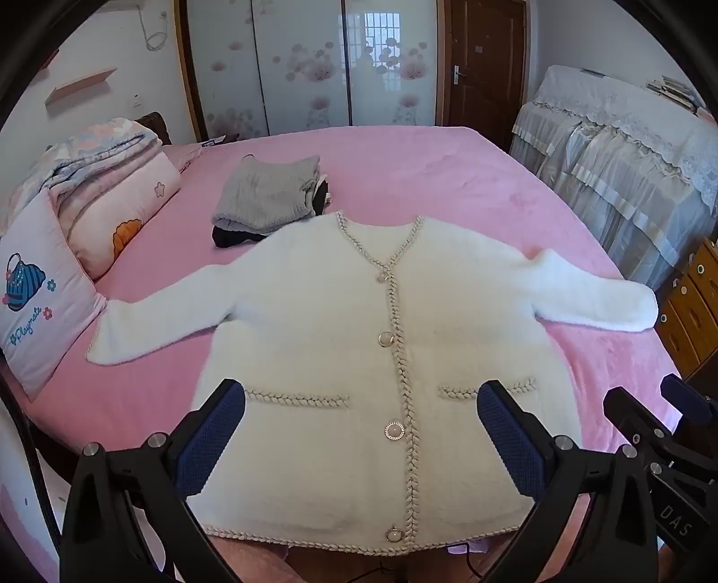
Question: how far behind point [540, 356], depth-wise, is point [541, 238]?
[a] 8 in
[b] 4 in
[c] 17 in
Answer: a

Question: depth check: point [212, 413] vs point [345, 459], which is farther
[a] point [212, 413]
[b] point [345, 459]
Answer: b

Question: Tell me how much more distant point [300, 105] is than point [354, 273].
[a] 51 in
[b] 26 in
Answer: a

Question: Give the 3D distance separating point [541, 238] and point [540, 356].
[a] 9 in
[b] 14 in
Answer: b

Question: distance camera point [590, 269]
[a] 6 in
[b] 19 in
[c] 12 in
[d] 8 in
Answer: b

